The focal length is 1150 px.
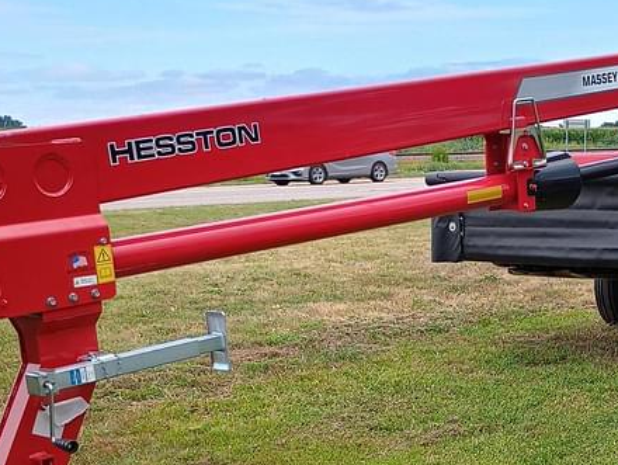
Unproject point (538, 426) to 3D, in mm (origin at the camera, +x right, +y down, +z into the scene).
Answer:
(1034, 874, 5105)

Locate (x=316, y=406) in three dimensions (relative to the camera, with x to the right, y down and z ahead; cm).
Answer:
(4, 87, 578)

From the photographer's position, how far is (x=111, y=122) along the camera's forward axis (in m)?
3.28

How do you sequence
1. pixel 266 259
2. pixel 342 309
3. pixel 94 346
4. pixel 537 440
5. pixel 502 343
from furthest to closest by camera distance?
pixel 266 259, pixel 342 309, pixel 502 343, pixel 537 440, pixel 94 346

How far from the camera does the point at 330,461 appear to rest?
4.80m

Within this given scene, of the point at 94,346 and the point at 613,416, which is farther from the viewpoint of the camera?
the point at 613,416

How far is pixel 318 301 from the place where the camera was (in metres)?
9.34

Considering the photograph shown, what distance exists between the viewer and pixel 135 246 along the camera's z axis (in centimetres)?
327

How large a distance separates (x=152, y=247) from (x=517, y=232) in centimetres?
363

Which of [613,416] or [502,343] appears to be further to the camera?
[502,343]

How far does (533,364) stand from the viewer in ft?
21.0

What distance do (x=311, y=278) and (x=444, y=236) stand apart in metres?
4.09

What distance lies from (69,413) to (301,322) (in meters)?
5.27

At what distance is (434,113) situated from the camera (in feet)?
13.5

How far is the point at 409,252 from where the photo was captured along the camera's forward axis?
1291cm

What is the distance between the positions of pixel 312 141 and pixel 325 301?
18.6 feet

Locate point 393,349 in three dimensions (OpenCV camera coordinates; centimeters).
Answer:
(52, 72, 714)

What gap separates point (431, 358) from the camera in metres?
6.75

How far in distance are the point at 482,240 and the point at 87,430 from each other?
245 centimetres

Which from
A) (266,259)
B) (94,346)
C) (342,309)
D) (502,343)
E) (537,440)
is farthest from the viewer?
(266,259)

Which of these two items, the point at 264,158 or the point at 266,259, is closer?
the point at 264,158

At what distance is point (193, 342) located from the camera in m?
3.15

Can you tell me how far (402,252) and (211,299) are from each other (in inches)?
149
